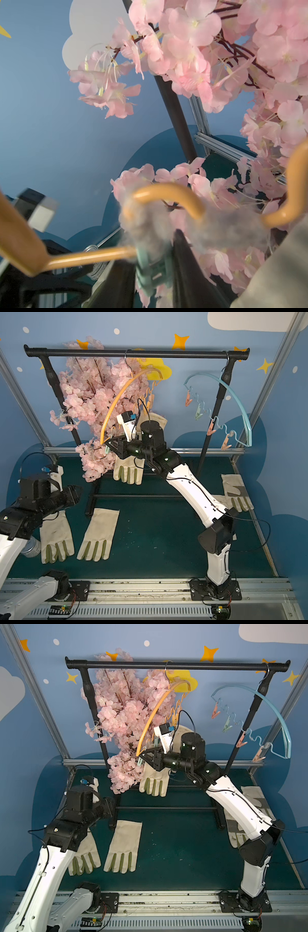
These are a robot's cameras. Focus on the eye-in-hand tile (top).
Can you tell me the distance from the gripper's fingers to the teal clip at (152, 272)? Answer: Around 19mm
